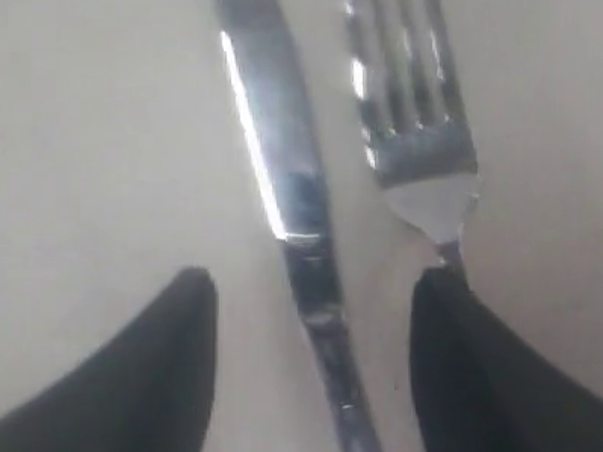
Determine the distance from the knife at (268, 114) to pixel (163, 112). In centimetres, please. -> Looks like 2.8 centimetres.
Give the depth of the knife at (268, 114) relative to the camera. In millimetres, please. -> Depth: 195 millimetres.
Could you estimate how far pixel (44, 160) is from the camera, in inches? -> Maybe 8.0 inches.
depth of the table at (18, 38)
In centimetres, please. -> Its depth is about 20.2 centimetres.
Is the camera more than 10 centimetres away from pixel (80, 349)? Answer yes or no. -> yes
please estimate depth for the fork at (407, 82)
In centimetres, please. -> Somewhere near 18.9 centimetres.
